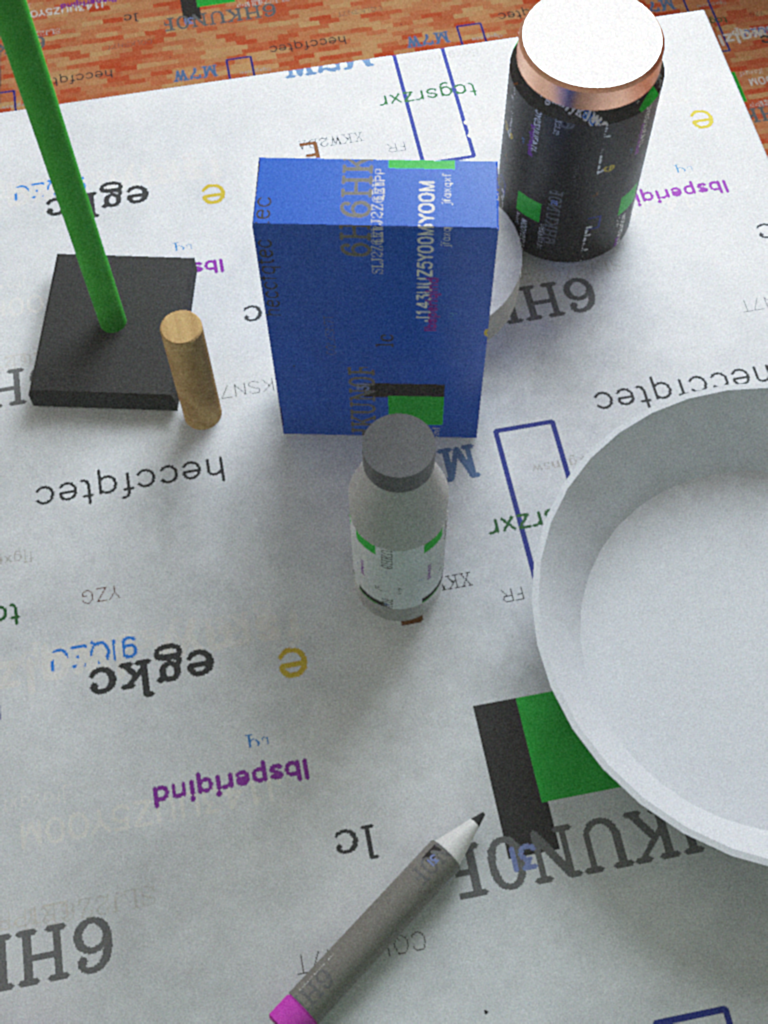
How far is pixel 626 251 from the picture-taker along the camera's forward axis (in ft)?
2.415

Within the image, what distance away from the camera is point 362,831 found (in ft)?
1.922

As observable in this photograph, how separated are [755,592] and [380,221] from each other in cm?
26.2

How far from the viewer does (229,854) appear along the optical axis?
1.908 ft

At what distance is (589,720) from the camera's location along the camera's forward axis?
1.903 ft

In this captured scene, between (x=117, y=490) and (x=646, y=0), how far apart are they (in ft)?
4.791

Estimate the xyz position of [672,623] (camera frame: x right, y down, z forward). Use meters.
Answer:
(0.139, 0.054, 0.627)

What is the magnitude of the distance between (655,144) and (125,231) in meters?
0.317

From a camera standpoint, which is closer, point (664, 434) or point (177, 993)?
point (177, 993)

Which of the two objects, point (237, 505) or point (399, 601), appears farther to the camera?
point (237, 505)

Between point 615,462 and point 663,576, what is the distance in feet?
0.201

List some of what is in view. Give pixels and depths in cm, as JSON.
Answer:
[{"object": "jar", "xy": [578, 124], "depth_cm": 63.2}, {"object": "cylinder", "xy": [191, 369], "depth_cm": 63.3}]

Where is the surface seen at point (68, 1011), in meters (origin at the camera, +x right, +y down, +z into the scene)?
(-0.134, 0.213, 0.552)

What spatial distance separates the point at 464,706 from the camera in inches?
24.12

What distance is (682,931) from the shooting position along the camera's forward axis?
0.564m

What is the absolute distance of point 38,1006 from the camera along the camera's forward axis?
553mm

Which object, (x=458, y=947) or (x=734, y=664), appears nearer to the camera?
(x=458, y=947)

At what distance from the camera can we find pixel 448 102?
0.790m
